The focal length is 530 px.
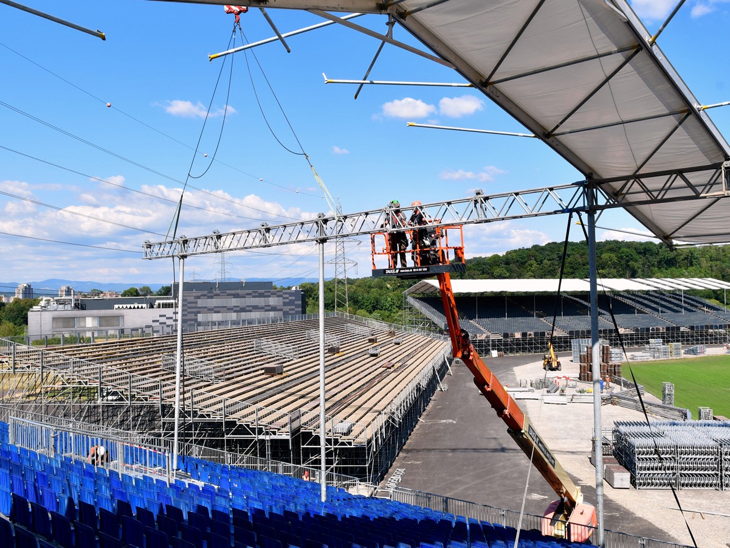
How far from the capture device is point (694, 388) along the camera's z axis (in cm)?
3824

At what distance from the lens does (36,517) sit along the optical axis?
27.1 feet

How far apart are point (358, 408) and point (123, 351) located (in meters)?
13.4

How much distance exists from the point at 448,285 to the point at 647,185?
619cm

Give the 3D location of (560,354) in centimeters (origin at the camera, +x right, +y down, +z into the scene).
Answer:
(2194, 912, 5966)

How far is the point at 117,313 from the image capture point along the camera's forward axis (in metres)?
57.7

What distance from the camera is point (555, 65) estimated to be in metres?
8.55

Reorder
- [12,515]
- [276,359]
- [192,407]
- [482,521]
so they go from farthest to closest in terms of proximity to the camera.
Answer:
[276,359]
[192,407]
[482,521]
[12,515]

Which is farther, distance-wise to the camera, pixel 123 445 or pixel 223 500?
pixel 123 445

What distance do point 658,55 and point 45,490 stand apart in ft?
40.4

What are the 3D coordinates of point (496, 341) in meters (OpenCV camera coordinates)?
(15.58, 8.00, 62.62)

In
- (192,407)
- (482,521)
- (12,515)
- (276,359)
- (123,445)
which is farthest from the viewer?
(276,359)

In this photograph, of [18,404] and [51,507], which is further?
[18,404]

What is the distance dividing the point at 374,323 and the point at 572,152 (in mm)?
49381

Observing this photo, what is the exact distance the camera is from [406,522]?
11.8 metres

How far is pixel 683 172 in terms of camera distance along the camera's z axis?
10880 mm

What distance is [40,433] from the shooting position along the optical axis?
1711cm

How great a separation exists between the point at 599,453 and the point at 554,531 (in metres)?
5.41

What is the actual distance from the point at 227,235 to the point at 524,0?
622 inches

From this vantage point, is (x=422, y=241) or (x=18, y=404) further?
(x=18, y=404)

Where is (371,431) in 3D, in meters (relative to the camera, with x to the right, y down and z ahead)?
(0.22, 5.93, 19.86)

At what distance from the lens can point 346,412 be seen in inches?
917

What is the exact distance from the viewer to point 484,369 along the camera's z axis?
13.9 metres
